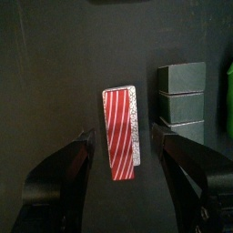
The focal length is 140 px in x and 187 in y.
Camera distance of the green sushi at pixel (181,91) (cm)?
Its depth is about 14.0 cm.
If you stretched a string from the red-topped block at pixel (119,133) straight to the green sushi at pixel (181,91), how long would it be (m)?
Just about 0.070 m.
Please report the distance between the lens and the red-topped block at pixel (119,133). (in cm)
Depth: 15.4 cm.
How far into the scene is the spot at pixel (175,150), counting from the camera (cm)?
That's 9.8 cm.
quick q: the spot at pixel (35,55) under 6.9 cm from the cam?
no
